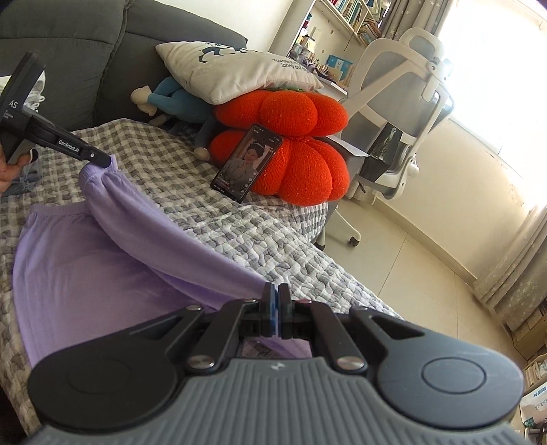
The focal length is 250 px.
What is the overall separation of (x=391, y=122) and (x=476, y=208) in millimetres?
1443

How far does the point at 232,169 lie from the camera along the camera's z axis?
0.495 metres

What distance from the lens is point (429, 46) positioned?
655mm

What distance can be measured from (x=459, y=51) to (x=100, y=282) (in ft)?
8.704

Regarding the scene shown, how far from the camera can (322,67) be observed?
1.574 metres

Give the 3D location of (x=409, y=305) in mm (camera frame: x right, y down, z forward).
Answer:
(707, 411, 1163)

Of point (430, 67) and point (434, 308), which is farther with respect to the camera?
point (434, 308)

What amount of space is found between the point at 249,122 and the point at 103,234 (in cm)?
39.9

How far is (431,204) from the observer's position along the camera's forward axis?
6.138ft

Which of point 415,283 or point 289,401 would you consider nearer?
point 289,401

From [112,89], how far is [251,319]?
0.752 meters

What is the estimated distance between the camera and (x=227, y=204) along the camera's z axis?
46.3cm

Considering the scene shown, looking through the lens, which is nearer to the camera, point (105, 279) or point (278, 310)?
point (278, 310)

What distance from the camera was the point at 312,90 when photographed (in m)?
0.677

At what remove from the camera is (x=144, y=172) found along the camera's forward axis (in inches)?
17.78

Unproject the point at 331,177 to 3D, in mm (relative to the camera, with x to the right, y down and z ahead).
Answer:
(130, -116, 575)

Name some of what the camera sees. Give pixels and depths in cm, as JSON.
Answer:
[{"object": "lilac garment", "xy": [85, 270], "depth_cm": 22.0}, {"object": "white office chair", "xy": [403, 113], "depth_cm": 87.2}, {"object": "checked quilt", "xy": [171, 164], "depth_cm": 52.3}]

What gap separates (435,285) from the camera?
146.3 cm
